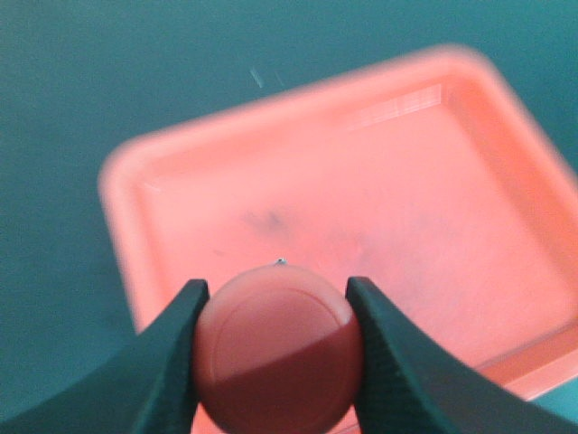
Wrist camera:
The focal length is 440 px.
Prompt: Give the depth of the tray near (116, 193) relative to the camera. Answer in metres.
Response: I'd say 0.321 m.

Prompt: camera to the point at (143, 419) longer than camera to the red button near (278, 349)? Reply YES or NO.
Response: NO

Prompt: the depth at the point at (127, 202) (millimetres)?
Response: Somewhere near 324 mm.

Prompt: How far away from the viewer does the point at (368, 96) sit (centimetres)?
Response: Somewhere near 37.7 cm.

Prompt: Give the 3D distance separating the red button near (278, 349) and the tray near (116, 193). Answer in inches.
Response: 10.4 in or so.

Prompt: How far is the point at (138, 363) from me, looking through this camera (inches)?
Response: Maybe 3.1 in.

